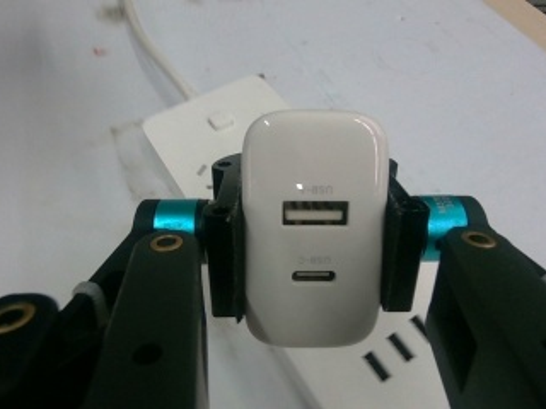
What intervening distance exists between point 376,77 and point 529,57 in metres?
0.142

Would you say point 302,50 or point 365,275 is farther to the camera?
point 302,50

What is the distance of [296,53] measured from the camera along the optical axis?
312mm

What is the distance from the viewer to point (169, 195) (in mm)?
233

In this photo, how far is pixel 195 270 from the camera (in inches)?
2.55

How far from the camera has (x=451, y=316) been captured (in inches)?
2.73

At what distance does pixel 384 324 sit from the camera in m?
0.165

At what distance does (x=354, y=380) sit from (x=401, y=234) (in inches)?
3.92

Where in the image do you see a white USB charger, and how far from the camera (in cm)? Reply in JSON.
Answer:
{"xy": [311, 225], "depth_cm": 8.2}

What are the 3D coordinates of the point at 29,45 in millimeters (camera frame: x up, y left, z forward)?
(135, 206, 310)

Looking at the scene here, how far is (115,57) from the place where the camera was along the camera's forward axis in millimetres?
303

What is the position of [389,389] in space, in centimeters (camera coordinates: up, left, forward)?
(-7.6, -4.8, 15.2)

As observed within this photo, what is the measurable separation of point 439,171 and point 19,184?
0.902ft

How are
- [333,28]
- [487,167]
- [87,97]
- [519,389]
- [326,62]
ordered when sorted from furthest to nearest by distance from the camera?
[333,28]
[326,62]
[87,97]
[487,167]
[519,389]

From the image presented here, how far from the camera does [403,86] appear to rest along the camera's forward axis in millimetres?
294

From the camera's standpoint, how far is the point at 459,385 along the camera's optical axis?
6.5 cm

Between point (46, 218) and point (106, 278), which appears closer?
point (106, 278)

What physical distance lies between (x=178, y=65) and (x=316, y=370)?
9.93 inches
